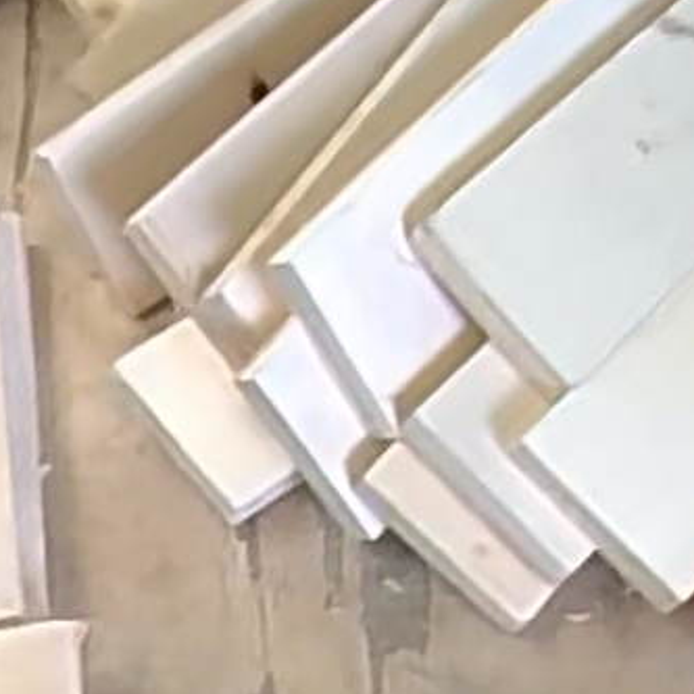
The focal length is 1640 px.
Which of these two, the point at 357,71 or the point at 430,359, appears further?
the point at 357,71

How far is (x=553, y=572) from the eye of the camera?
513 mm

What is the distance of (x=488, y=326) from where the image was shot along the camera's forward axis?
0.523 metres

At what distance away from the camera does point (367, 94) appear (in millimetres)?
574

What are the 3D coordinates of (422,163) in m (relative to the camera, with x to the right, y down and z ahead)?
(0.024, -0.058, 0.531)

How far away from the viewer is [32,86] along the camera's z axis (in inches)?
27.69

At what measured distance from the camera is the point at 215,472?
553 mm

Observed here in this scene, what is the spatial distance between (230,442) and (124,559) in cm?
5.5

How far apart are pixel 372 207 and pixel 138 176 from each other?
111 mm

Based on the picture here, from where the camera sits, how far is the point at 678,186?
0.551 metres

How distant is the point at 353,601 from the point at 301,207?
129mm

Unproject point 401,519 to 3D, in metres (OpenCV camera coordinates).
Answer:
(0.017, 0.055, 0.524)

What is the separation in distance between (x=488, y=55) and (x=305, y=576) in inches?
7.31

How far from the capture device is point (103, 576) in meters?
0.553

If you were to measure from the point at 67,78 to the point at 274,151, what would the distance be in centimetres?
14.6

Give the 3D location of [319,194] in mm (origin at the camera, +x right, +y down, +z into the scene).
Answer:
(-9, -49, 541)

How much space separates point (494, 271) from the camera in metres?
0.519

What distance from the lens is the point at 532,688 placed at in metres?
0.514

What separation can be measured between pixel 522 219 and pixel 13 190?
0.796 feet
